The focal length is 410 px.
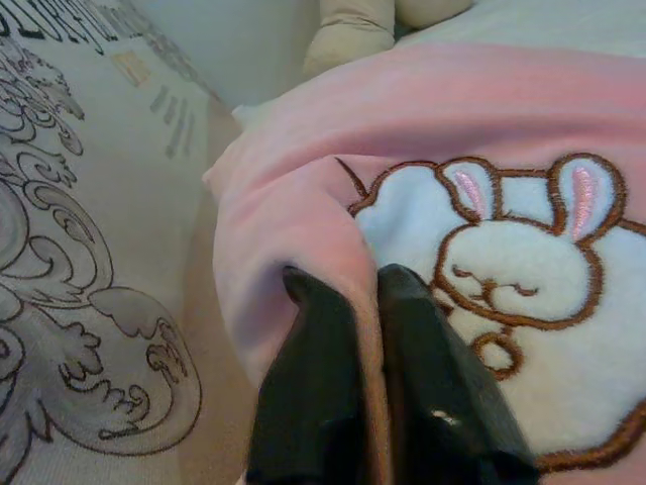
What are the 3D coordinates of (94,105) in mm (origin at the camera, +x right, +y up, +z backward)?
(-196, 116, -346)

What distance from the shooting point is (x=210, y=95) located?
39.08 inches

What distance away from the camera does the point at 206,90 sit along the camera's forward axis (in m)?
1.01

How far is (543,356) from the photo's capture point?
85 millimetres

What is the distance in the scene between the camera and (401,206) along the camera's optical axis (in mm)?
118

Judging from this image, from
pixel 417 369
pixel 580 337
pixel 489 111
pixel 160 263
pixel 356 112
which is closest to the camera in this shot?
pixel 417 369

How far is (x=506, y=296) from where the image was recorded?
94mm

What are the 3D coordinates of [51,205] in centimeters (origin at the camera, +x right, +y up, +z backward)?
(-14.2, 1.9, -21.2)

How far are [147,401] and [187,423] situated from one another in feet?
0.07

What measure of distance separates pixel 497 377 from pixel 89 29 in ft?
1.88

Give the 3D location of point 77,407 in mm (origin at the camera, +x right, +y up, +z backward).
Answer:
(-89, -59, -147)

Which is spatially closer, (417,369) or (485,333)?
(417,369)

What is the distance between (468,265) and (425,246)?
0.042ft

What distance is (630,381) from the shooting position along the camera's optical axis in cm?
7.6

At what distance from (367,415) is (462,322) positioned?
0.04 metres

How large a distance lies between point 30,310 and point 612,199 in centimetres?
19.4

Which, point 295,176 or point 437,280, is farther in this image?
point 295,176

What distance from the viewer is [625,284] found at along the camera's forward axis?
0.271 ft

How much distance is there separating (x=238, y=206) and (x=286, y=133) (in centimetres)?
3.6

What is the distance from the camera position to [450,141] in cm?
12.0

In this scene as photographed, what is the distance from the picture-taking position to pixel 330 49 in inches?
37.91

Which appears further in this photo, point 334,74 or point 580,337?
point 334,74

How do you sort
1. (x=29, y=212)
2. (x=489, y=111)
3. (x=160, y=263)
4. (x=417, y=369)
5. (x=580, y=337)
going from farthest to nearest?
1. (x=160, y=263)
2. (x=29, y=212)
3. (x=489, y=111)
4. (x=580, y=337)
5. (x=417, y=369)
